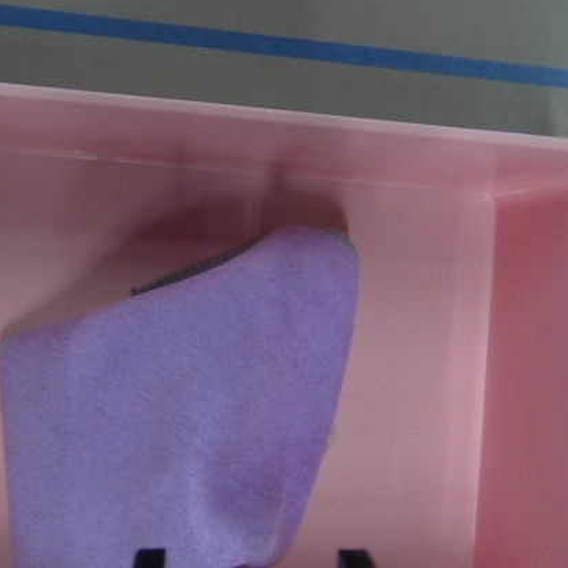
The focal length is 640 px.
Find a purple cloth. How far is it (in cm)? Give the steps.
Pixel: (167, 414)
Opposite edges: (2, 397), (338, 397)
Span in pixels = 338 - 2 = 336 px
Real span ≈ 15.6 cm
Distance = focal length * real span / span in pixels = 640 * 15.6 / 336 = 29.7 cm
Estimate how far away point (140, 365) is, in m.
0.286
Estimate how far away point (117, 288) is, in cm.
31.7
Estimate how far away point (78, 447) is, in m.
0.286
